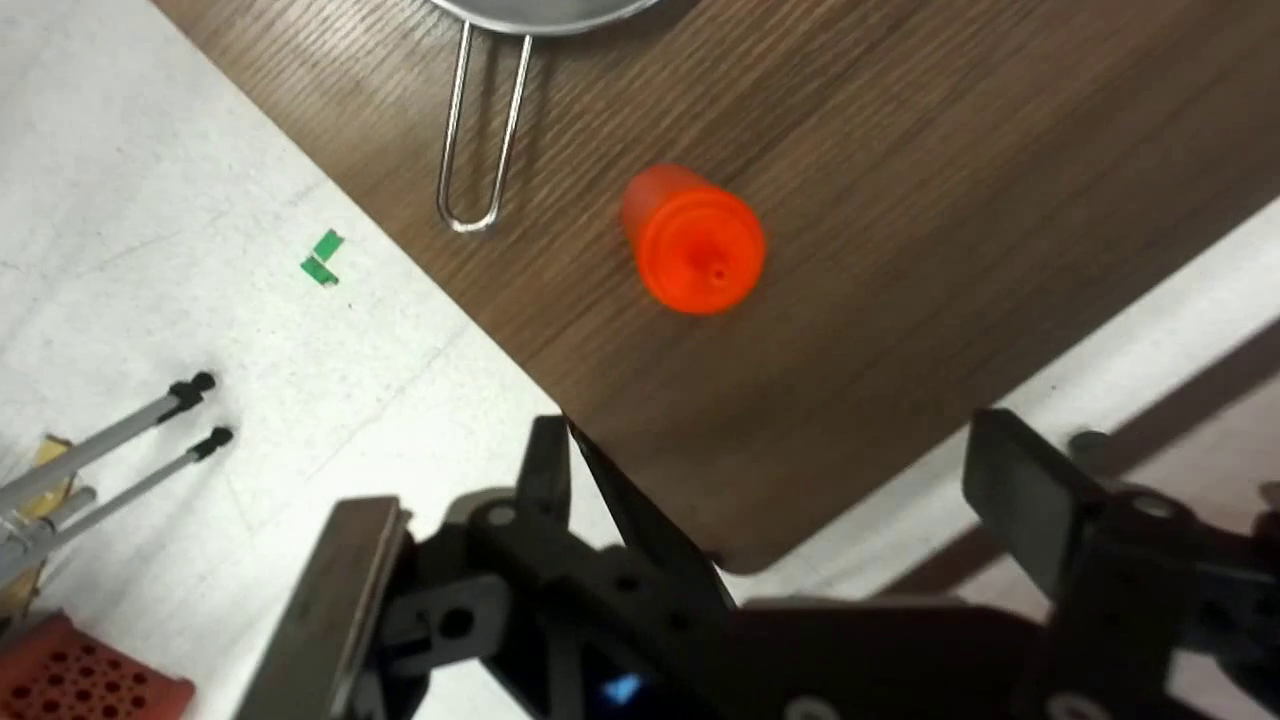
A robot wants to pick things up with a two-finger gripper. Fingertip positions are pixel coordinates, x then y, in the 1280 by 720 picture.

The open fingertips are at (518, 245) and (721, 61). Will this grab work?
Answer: No

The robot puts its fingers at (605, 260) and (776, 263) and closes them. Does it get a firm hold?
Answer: Yes

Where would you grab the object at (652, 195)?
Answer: [[610, 278], [777, 194]]

